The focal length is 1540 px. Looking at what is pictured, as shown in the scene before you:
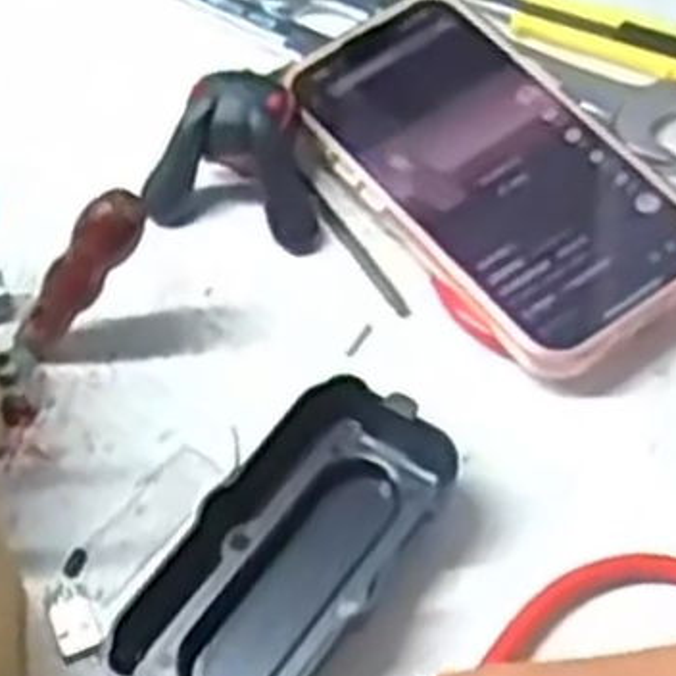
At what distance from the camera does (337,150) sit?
1.655 feet

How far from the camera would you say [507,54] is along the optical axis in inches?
20.80

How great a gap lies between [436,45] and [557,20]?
0.161 ft

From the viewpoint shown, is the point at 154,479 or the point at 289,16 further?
the point at 289,16

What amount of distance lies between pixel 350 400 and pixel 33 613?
109 mm

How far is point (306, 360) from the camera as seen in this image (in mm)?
480

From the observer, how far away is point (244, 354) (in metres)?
0.483

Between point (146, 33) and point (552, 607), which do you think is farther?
point (146, 33)

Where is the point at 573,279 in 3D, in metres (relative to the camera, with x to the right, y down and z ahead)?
(0.072, -0.018, 0.473)

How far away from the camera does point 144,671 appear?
41.6cm

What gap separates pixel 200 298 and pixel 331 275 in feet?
0.140

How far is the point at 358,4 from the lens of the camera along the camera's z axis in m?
0.561

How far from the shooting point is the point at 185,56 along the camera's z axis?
1.845 feet

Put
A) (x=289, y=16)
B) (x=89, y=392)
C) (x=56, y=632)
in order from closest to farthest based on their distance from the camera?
(x=56, y=632) < (x=89, y=392) < (x=289, y=16)

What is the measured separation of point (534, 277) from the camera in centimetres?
47.3

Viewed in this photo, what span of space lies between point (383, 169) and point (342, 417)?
0.092 metres

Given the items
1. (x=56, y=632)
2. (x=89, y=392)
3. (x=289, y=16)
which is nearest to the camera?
(x=56, y=632)

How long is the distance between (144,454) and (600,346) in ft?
0.462

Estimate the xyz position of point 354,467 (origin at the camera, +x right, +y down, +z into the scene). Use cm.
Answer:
(0.5, 3.8, 45.3)

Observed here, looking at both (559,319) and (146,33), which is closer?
(559,319)

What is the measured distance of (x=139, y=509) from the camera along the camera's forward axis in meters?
0.453

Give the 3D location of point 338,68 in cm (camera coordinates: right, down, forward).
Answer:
(0.0, -9.2, 52.5)
